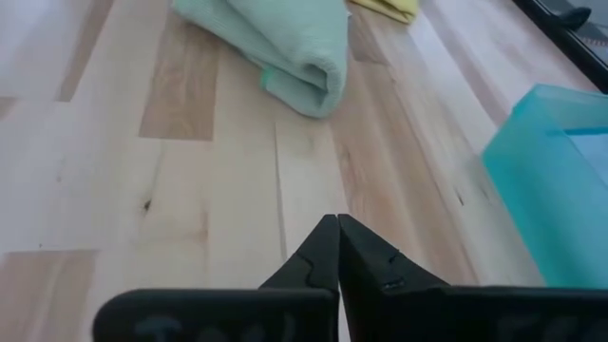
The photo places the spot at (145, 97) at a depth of eight inches.
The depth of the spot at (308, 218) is eight inches.
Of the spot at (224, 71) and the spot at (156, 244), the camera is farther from the spot at (224, 71).
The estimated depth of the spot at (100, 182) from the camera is seven inches.
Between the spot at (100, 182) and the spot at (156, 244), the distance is two inches.
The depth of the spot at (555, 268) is eight inches.
